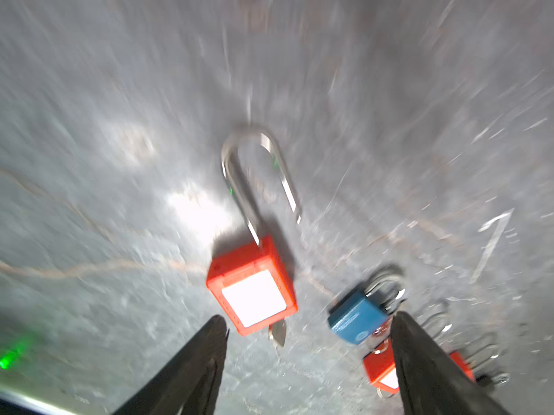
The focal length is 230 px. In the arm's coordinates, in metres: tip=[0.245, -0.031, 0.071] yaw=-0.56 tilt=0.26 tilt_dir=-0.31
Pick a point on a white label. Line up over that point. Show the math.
White label: at (252, 287)
Where the gripper would land: (282, 242)
Error right in the picture ≈ -0.020 m
Error up in the picture ≈ -0.013 m
Picture right, in the arm's axes = (cos(yaw), sin(yaw)) = (cos(-0.56), sin(-0.56)) = (0.847, -0.531)
Picture up, in the arm's axes = (-sin(yaw), cos(yaw)) = (0.531, 0.847)
Move = error right × picture right + error up × picture up = -0.020 × (0.847, -0.531) + (-0.013) × (0.531, 0.847) = (-0.024, 0.000) m
New position = tip + move = (0.245, -0.031) + (-0.024, 0.000) = (0.221, -0.031) m
Distance to move = √((-0.024)² + 0.000²) = 0.024 m
Already lined up (within 0.02 m)? 0.024 ≥ 0.02, so no
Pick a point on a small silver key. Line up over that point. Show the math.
Small silver key: at (278, 332)
Where the gripper would land: (282, 242)
Error right in the picture ≈ -0.007 m
Error up in the picture ≈ -0.070 m
Picture right, in the arm's axes = (cos(yaw), sin(yaw)) = (cos(-0.56), sin(-0.56)) = (0.847, -0.531)
Picture up, in the arm's axes = (-sin(yaw), cos(yaw)) = (0.531, 0.847)
Move = error right × picture right + error up × picture up = -0.007 × (0.847, -0.531) + (-0.070) × (0.531, 0.847) = (-0.043, -0.056) m
New position = tip + move = (0.245, -0.031) + (-0.043, -0.056) = (0.202, -0.087) m
Distance to move = √((-0.043)² + (-0.056)²) = 0.071 m
Already lined up (within 0.02 m)? 0.071 ≥ 0.02, so no
